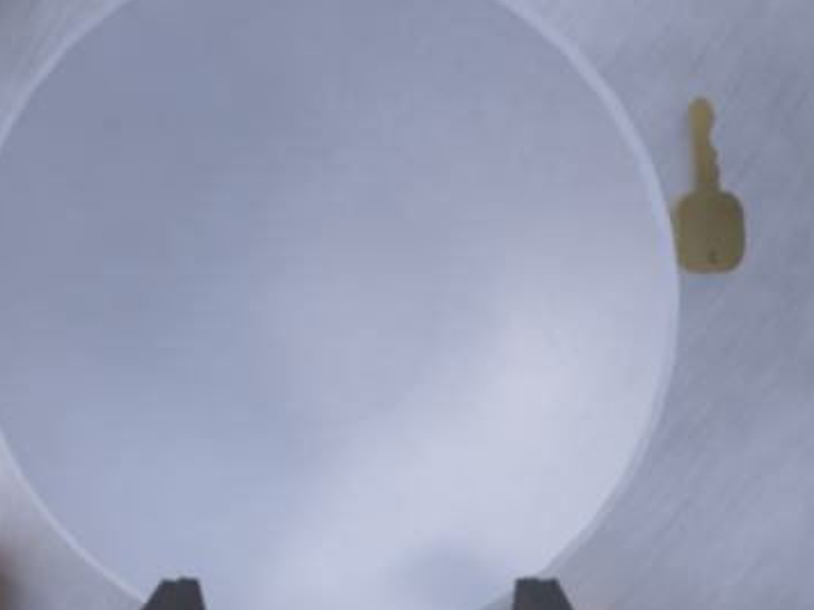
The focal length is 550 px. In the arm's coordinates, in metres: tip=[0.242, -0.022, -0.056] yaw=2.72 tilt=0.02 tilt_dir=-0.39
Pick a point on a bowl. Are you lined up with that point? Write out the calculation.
Bowl: at (321, 293)
Going straight down, the gripper lands at: (364, 525)
Offset right in the image ≈ -0.010 m
Offset up in the image ≈ 0.064 m
Image right, in the arm's axes = (cos(yaw), sin(yaw)) = (cos(2.72), sin(2.72)) = (-0.912, 0.409)
Image up, in the arm's axes = (-sin(yaw), cos(yaw)) = (-0.409, -0.912)
Move = offset right * image right + offset up * image up = -0.010 * (-0.912, 0.409) + 0.064 * (-0.409, -0.912) = (-0.017, -0.062) m
New position = tip + move = (0.242, -0.022) + (-0.017, -0.062) = (0.225, -0.084) m
Length of the move = sqrt((-0.017)^2 + (-0.062)^2) = 0.064 m
Lined up (within 0.02 m)? 0.064 >= 0.02, so no
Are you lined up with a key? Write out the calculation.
Key: at (707, 206)
Going straight down, the gripper lands at: (364, 525)
Offset right in the image ≈ 0.104 m
Offset up in the image ≈ 0.089 m
Image right, in the arm's axes = (cos(yaw), sin(yaw)) = (cos(2.72), sin(2.72)) = (-0.912, 0.409)
Image up, in the arm's axes = (-sin(yaw), cos(yaw)) = (-0.409, -0.912)
Move = offset right * image right + offset up * image up = 0.104 * (-0.912, 0.409) + 0.089 * (-0.409, -0.912) = (-0.131, -0.039) m
New position = tip + move = (0.242, -0.022) + (-0.131, -0.039) = (0.111, -0.061) m
Length of the move = sqrt((-0.131)^2 + (-0.039)^2) = 0.137 m
Lined up (within 0.02 m)? 0.137 >= 0.02, so no
